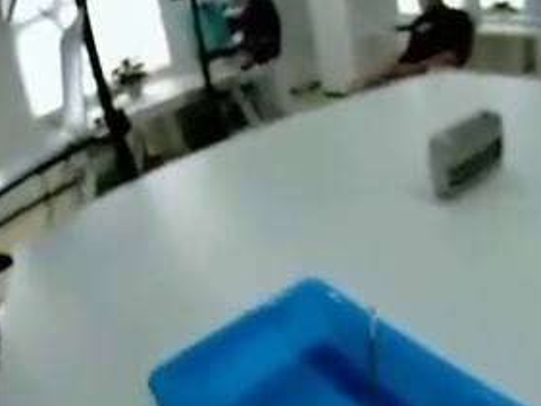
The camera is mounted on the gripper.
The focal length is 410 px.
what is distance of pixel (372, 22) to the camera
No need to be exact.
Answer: Approx. 371 cm
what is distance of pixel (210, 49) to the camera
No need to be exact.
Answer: Approx. 183 cm
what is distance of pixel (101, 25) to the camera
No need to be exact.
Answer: Approx. 360 cm
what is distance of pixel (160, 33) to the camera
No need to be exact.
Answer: Approx. 389 cm
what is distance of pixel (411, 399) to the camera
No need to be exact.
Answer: Approx. 19 cm
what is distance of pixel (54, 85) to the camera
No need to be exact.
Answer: Approx. 348 cm
